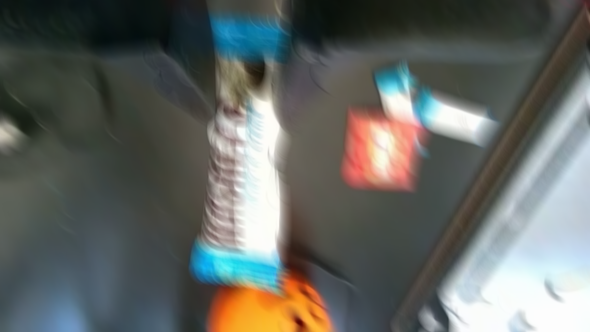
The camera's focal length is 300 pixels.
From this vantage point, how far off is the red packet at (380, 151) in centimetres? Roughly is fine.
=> 33 cm
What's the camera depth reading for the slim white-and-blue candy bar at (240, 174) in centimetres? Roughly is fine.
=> 11 cm
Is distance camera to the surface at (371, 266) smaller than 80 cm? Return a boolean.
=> True
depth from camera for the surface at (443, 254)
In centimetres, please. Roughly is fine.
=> 44 cm
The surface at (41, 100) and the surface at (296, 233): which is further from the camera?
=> The surface at (296, 233)
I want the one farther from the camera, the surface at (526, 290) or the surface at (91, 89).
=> The surface at (526, 290)
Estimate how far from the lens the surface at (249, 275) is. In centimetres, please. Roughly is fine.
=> 13 cm
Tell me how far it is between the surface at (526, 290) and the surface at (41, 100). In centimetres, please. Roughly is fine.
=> 260 cm
